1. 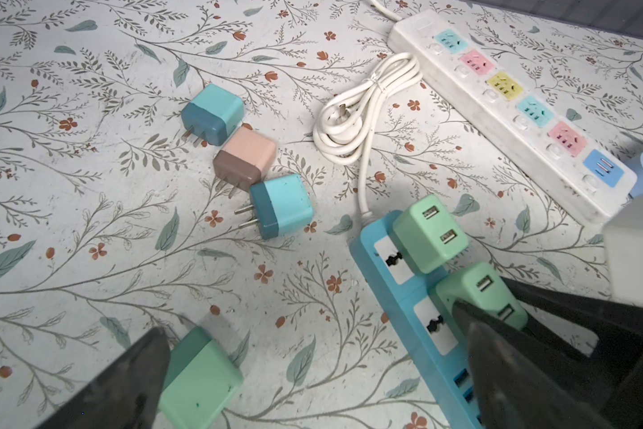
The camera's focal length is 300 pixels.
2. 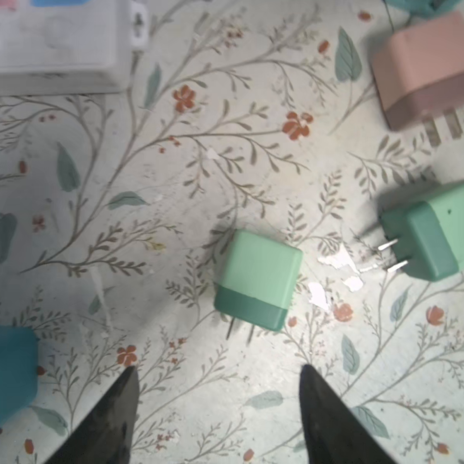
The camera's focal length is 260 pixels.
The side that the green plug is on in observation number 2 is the right.
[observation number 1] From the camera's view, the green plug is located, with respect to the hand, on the right.
